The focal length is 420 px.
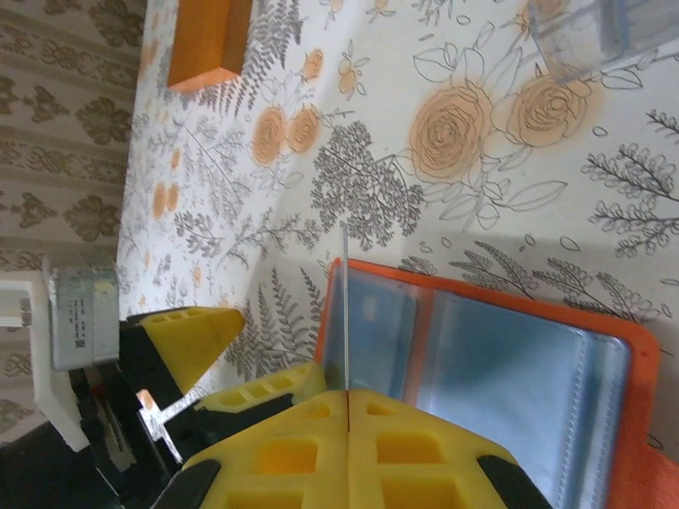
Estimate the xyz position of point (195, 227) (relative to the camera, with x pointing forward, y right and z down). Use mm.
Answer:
(362, -129, -23)

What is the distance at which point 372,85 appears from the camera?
0.691 feet

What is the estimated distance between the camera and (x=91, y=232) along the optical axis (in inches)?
23.57

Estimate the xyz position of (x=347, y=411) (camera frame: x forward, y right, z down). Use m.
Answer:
(0.079, 0.001, 0.030)

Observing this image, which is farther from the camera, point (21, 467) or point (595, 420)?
point (21, 467)

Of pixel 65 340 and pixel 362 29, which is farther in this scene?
pixel 362 29

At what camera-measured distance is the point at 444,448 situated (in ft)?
0.218

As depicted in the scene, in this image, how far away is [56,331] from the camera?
0.507 ft

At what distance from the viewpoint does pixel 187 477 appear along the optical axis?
0.195ft

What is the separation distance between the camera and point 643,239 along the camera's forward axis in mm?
120

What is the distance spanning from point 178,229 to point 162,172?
0.086 m

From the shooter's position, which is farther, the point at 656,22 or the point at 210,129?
the point at 210,129

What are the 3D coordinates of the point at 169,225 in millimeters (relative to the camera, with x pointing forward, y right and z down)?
(413, -173, -29)

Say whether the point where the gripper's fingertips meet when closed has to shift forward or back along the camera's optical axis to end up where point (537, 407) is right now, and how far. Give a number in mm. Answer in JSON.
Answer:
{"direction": "forward", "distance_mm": 38}

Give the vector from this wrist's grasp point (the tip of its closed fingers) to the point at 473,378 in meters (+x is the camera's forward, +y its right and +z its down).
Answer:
(0.056, 0.046, 0.009)

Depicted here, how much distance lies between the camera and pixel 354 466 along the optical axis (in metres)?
0.061

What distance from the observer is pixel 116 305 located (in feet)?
0.550

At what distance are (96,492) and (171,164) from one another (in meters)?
0.325

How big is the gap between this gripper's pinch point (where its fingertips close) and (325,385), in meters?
0.118

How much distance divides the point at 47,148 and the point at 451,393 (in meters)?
0.623

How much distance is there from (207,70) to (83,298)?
23.4cm

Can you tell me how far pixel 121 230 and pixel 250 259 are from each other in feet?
1.133

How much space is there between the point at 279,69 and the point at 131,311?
0.353 meters

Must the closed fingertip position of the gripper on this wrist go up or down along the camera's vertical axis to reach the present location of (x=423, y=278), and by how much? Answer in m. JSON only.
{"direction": "up", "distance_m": 0.025}

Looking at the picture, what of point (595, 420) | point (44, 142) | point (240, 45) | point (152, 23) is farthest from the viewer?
point (44, 142)

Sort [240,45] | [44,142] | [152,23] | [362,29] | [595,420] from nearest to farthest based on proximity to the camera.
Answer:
1. [595,420]
2. [362,29]
3. [240,45]
4. [152,23]
5. [44,142]

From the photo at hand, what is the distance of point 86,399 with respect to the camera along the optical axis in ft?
0.610
